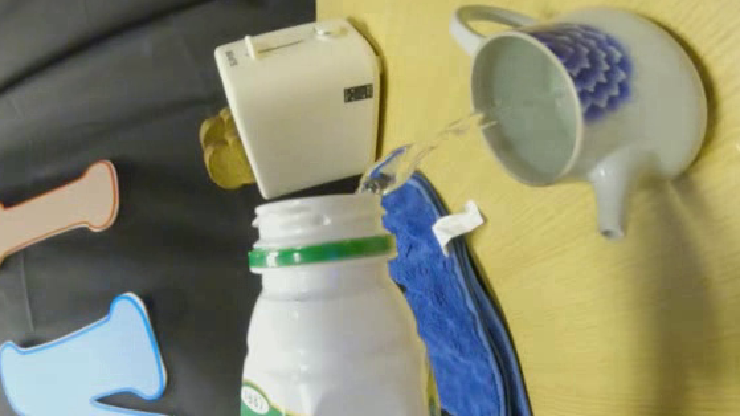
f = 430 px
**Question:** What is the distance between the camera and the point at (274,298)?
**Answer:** approx. 0.098 m

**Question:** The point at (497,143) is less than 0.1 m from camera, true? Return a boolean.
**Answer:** false

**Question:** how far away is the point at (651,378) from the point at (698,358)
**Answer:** approx. 0.044 m

